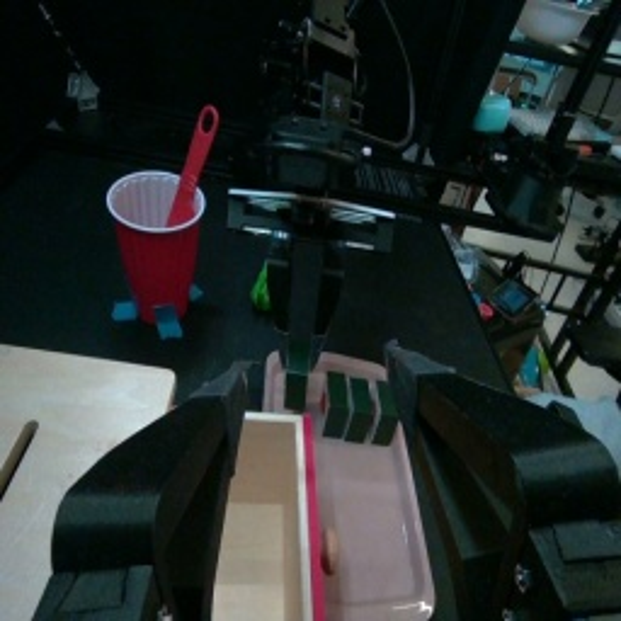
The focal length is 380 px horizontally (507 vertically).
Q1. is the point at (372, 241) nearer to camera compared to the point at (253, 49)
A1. Yep

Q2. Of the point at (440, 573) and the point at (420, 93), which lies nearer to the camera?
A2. The point at (440, 573)

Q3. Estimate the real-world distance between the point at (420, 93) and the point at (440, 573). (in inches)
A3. About 26.9 inches

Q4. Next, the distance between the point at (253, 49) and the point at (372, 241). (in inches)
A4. About 24.6 inches

